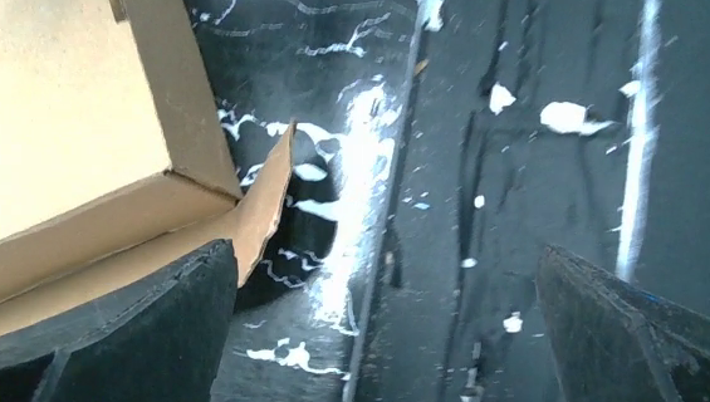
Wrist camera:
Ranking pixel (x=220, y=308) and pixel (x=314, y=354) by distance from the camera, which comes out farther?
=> Pixel (x=314, y=354) is more distant.
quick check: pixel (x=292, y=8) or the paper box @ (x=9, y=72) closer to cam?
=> Looks like the paper box @ (x=9, y=72).
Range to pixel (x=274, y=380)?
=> Close to 23.0 centimetres.
